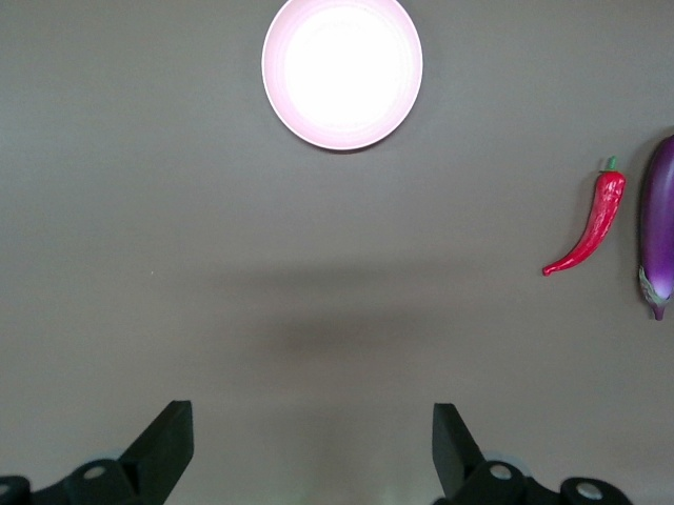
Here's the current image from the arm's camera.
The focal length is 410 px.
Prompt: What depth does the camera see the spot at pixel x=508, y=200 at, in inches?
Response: 21.7

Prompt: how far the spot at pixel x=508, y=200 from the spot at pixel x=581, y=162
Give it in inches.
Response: 4.2

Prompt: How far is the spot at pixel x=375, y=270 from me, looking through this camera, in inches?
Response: 22.5

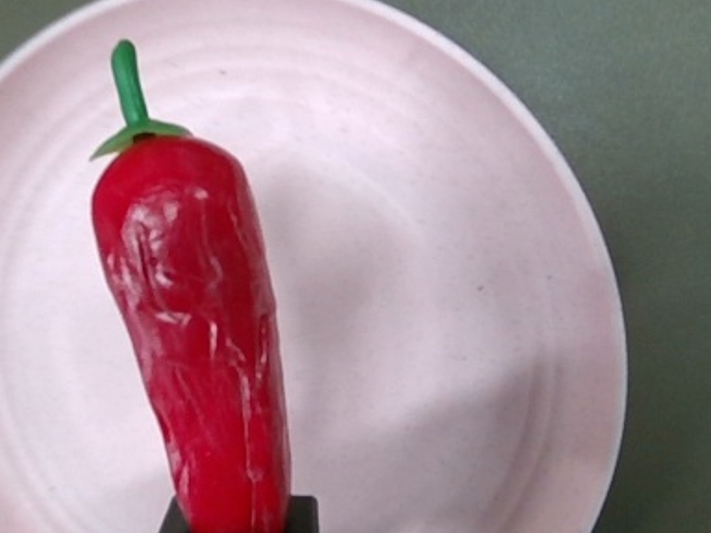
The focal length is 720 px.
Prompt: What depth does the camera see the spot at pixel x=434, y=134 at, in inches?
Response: 7.1

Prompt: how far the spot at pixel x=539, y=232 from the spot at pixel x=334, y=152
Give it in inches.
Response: 2.2

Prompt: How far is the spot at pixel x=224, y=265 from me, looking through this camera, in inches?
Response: 5.0

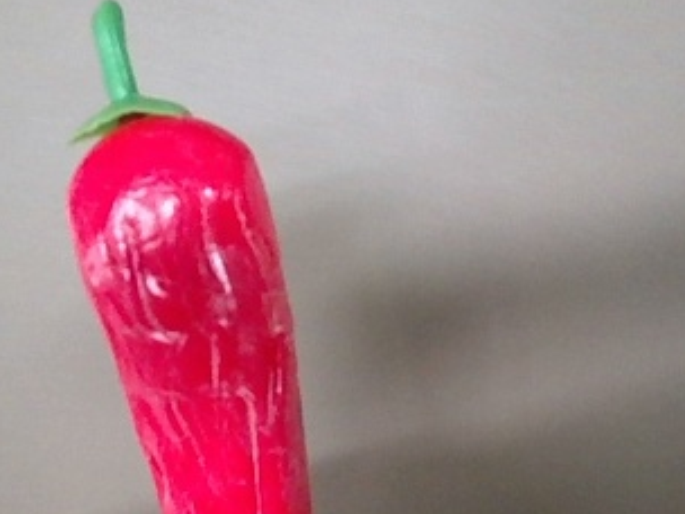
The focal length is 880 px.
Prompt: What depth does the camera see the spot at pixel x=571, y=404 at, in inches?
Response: 9.8

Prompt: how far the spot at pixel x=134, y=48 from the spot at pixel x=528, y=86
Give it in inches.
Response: 4.3

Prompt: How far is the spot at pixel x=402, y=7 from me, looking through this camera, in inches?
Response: 9.4

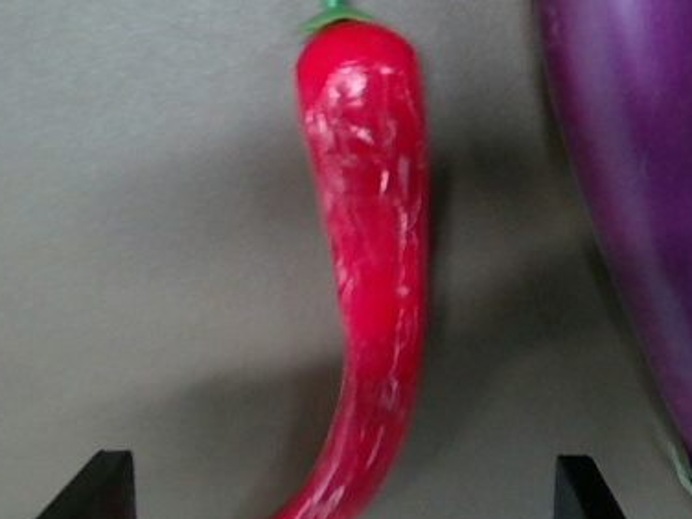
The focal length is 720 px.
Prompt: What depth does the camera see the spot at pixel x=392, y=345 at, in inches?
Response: 7.0

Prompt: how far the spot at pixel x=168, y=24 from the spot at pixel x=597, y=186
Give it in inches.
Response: 4.6

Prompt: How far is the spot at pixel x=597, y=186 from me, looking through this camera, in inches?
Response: 6.7

